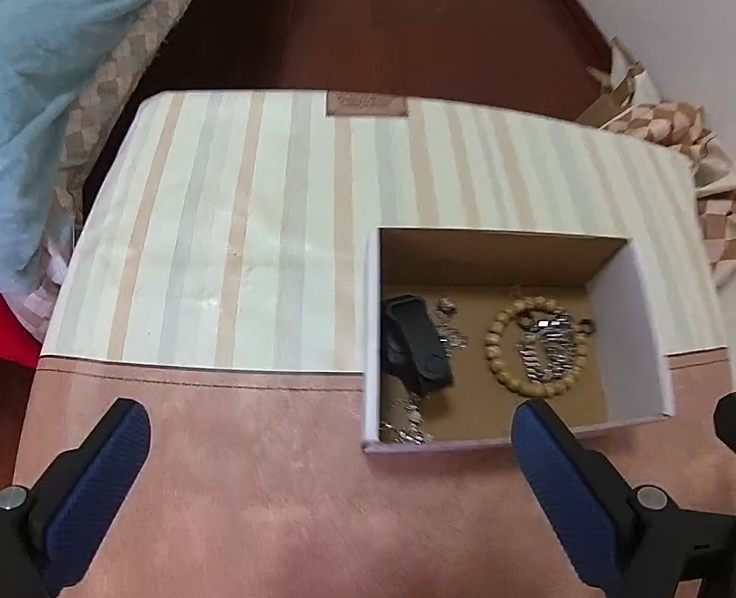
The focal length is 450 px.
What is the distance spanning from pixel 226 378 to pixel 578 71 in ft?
4.421

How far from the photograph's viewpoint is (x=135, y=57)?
45.1cm

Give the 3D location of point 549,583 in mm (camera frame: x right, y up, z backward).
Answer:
(123, -188, -238)

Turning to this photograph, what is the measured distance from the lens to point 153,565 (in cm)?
22.8

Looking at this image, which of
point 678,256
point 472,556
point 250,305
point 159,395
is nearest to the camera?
point 472,556

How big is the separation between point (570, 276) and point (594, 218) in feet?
0.288

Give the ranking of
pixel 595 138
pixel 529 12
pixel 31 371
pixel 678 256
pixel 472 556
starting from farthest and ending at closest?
pixel 529 12, pixel 31 371, pixel 595 138, pixel 678 256, pixel 472 556

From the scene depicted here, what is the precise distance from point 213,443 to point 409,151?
0.903 ft

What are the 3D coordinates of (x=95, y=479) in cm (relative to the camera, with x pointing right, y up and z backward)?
(-5.5, -3.8, -7.5)

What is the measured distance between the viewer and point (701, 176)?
25.90 inches

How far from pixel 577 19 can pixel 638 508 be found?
1678mm

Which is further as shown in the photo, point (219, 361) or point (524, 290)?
point (524, 290)

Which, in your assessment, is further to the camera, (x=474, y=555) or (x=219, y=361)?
(x=219, y=361)

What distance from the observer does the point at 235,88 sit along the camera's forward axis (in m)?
1.010

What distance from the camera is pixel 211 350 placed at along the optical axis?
0.950 feet

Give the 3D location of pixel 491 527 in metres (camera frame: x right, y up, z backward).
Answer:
(0.080, -0.145, -0.254)

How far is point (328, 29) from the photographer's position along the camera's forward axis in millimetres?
1133

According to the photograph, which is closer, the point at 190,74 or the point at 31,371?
the point at 31,371

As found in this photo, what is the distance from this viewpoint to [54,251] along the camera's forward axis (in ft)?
1.154

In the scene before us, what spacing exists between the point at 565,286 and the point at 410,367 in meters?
0.151

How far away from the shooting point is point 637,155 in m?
0.392

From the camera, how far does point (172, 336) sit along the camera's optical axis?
0.955ft

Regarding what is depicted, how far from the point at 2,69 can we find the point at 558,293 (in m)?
0.482
